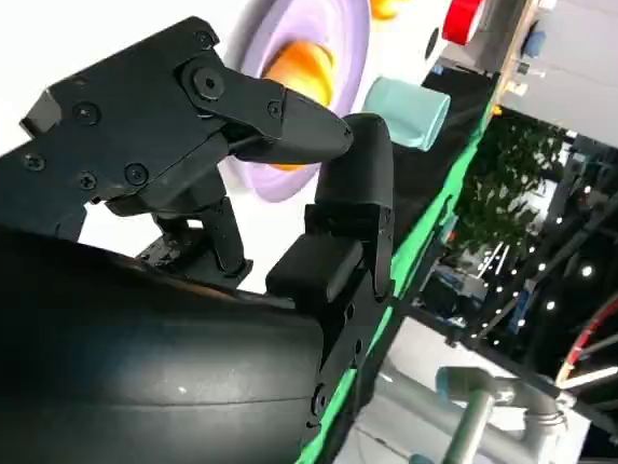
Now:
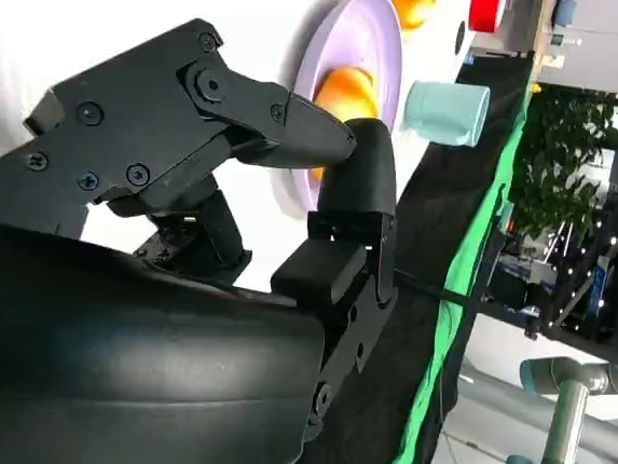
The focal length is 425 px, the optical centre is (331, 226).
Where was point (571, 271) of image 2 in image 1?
[500, 289]
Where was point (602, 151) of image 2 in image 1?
[546, 182]
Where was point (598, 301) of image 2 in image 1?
[518, 320]
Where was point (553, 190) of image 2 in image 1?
[497, 211]
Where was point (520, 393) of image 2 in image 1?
[432, 396]
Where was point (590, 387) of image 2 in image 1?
[497, 399]
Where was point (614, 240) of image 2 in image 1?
[542, 266]
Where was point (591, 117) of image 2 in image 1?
[541, 148]
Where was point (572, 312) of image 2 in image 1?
[494, 327]
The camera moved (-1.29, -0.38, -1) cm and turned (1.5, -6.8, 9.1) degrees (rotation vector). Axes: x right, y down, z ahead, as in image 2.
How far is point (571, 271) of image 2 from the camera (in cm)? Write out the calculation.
Same point in image 1: (500, 289)
Lens distortion: small
Without the rotation = (500, 289) rotated by (-1.5, 6.8, -9.1) degrees = (572, 271)
Shift in x = 572 - 571 = 1 px, too small to triangulate
Estimated depth ≈ 487.0 cm
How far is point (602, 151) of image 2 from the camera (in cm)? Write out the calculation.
Same point in image 1: (546, 182)
Lens distortion: small
Without the rotation = (546, 182) rotated by (-1.5, 6.8, -9.1) degrees = (603, 151)
Shift in x = 603 - 602 = 1 px, too small to triangulate
Estimated depth ≈ 409.2 cm
